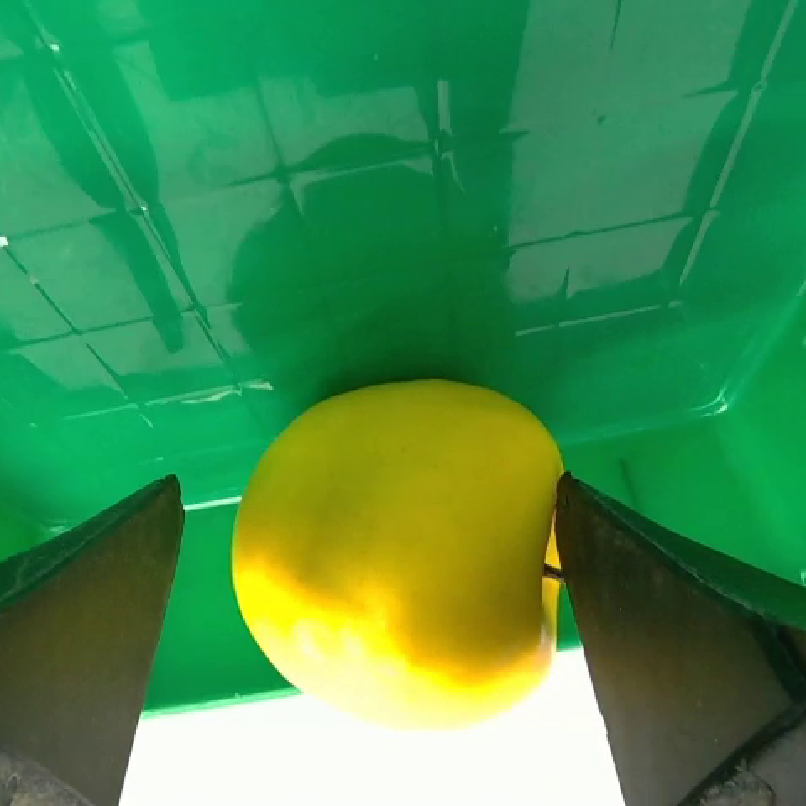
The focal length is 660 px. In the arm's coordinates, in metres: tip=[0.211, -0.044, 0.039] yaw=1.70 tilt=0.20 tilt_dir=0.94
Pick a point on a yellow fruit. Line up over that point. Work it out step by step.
Yellow fruit: at (395, 546)
Going straight down, the gripper lands at: (366, 496)
Gap right in the image ≈ 0.004 m
Gap up in the image ≈ 0.014 m (as if seen from straight overhead; perspective puts the point's pixel below the landing spot)
Image right, in the arm's axes = (cos(yaw), sin(yaw)) = (cos(1.70), sin(1.70)) = (-0.129, 0.992)
Image up, in the arm's axes = (-sin(yaw), cos(yaw)) = (-0.992, -0.129)
Move = gap right × image right + gap up × image up = 0.004 × (-0.129, 0.992) + 0.014 × (-0.992, -0.129) = (-0.014, 0.002) m
Target = tip + move = (0.211, -0.044) + (-0.014, 0.002) = (0.197, -0.042) m
Length of the move = √((-0.014)² + 0.002²) = 0.014 m
Lined up already (within 0.02 m)? 0.014 < 0.02, so yes
